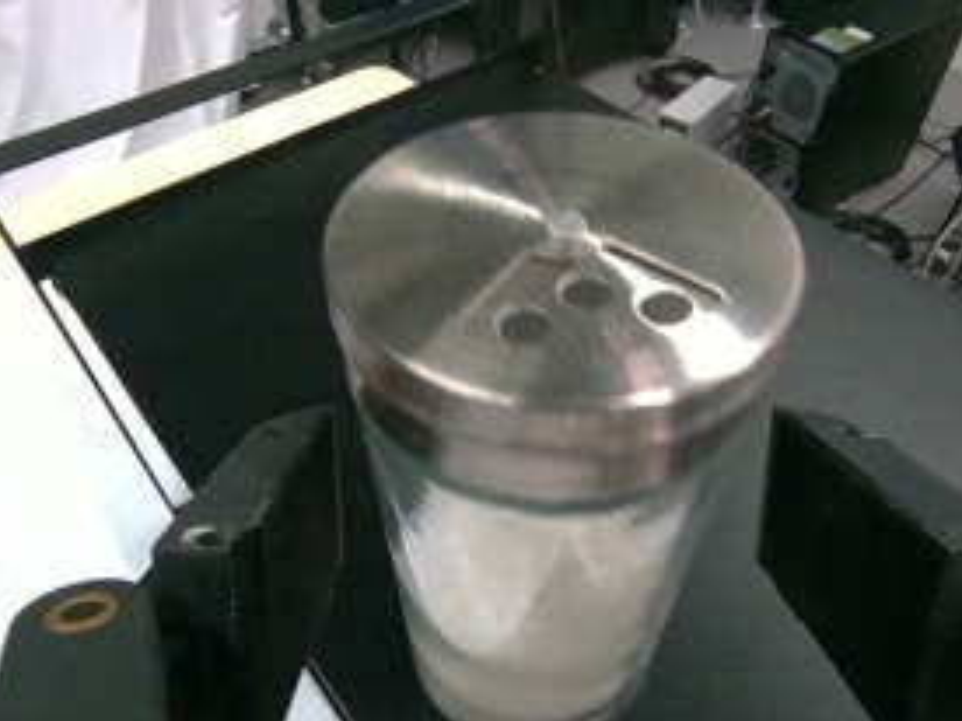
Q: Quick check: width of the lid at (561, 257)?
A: about 4.3 centimetres
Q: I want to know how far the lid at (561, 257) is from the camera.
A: about 7.5 centimetres
